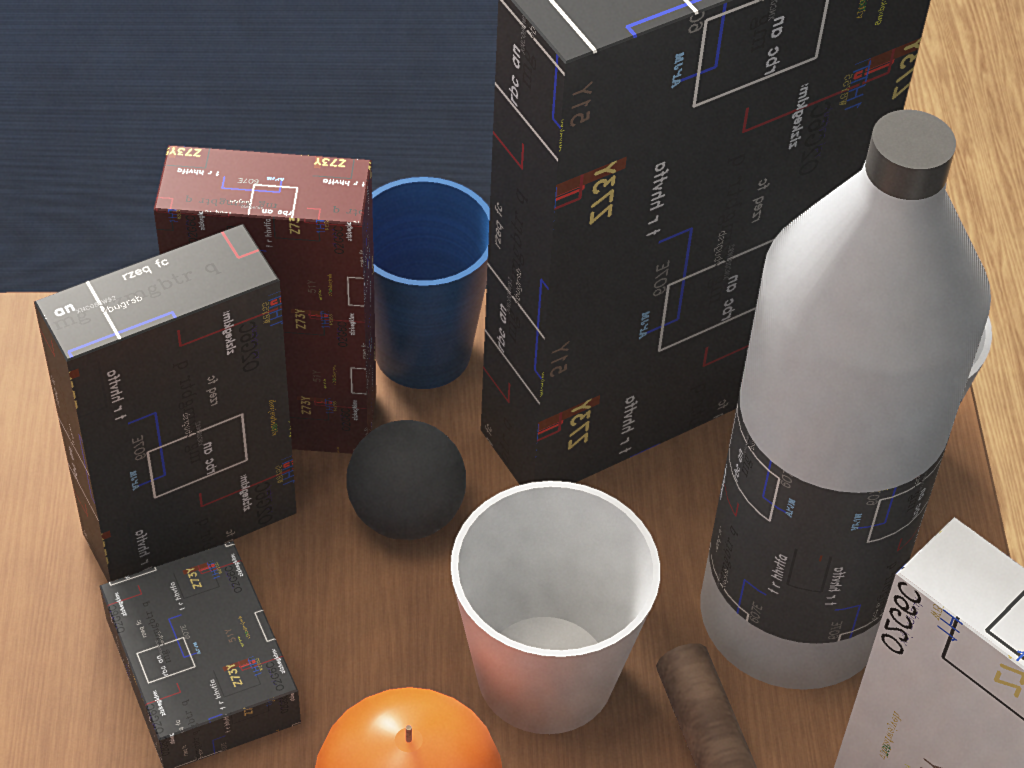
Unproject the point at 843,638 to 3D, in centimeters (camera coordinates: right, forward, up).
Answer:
(14.7, 95.3, -11.3)

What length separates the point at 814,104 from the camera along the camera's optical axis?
36.43 inches

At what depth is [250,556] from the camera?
101.9cm

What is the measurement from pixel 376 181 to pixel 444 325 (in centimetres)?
49.6

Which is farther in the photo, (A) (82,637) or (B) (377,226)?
(B) (377,226)

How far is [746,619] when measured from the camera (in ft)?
3.145

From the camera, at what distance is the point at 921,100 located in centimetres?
247.3

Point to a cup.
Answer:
[424, 249]

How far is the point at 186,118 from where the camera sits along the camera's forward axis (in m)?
1.461

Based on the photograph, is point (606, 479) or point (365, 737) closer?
point (365, 737)

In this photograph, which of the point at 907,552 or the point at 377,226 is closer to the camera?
the point at 907,552

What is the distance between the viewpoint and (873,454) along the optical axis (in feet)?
2.766

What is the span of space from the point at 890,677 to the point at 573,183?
0.235 meters

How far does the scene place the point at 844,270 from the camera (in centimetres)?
79.3

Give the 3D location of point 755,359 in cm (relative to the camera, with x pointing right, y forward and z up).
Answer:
(9.7, 85.2, 1.0)

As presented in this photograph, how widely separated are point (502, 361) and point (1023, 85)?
64.63 inches

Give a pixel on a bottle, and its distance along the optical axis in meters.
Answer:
(844, 412), 0.825 meters

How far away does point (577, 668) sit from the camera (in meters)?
0.901

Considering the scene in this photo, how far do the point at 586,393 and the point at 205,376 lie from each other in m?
0.182
